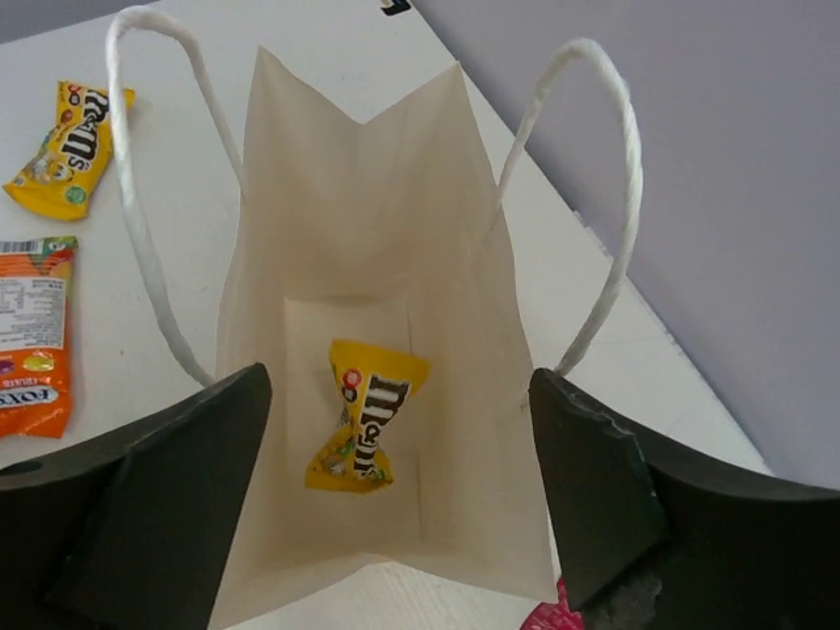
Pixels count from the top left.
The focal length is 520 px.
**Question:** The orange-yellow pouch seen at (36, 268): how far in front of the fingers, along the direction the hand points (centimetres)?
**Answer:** roughly 20.4 centimetres

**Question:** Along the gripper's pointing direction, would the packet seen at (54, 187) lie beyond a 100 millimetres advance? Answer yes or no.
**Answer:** yes

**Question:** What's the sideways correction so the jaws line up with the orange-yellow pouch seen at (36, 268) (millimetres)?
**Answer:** left: 299 millimetres

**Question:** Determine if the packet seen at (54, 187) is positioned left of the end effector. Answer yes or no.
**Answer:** yes

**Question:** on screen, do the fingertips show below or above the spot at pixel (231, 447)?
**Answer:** above

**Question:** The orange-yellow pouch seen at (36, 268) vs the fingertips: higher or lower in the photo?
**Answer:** higher

